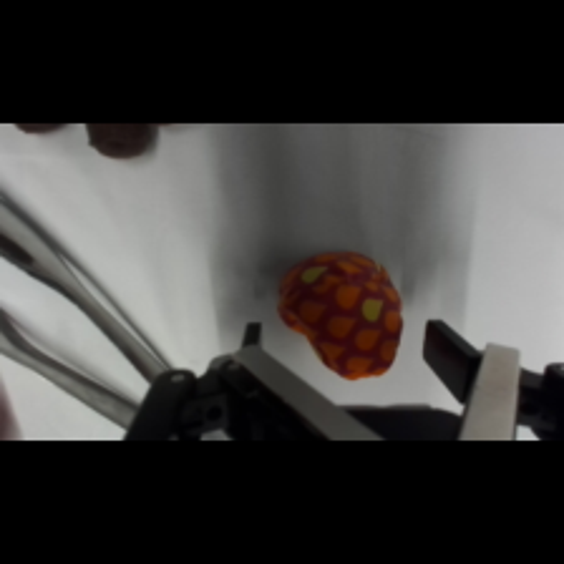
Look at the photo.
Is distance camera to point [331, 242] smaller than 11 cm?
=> No
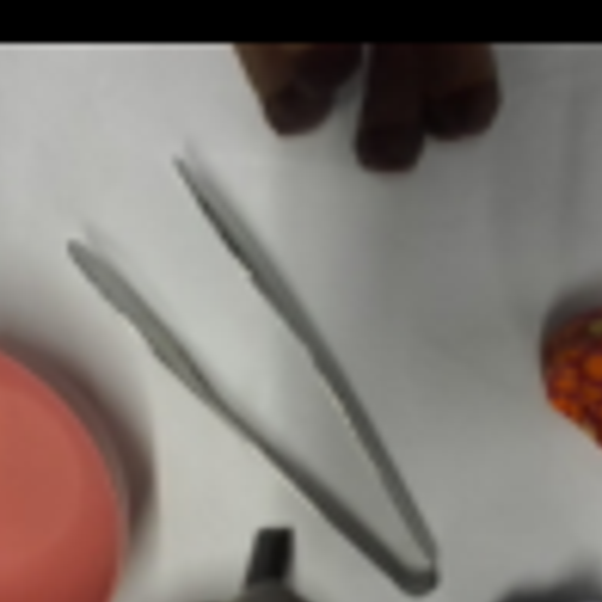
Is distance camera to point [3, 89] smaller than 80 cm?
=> Yes
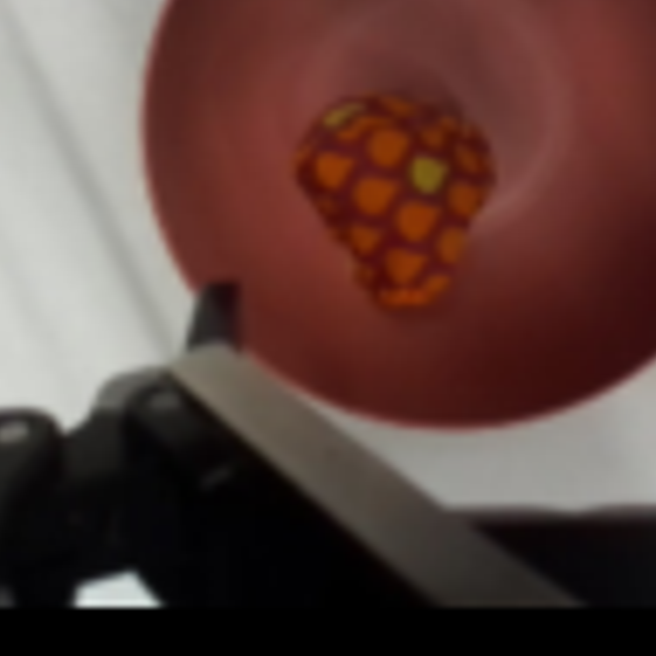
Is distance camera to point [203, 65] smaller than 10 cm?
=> No
